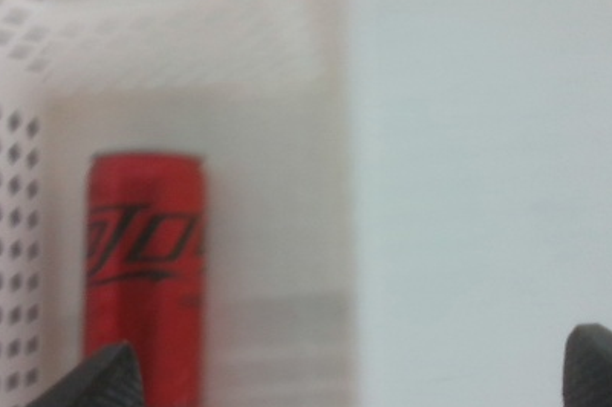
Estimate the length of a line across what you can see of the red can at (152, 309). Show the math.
Real size ~ 5.3 cm
Edge pixels: (85, 308), (204, 311)
Size in the image = sqrt((204 - 85)**2 + (311 - 308)**2) = 119 px
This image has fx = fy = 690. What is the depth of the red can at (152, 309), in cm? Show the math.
Depth = focal length * real size / size in the image = 690 * 5.3 / 119 = 30.7 cm
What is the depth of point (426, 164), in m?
0.368
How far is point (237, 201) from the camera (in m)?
0.370
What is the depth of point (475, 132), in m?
0.368
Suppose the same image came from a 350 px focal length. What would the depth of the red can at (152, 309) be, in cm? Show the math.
Depth = focal length * real size / size in the image = 350 * 5.3 / 119 = 15.6 cm
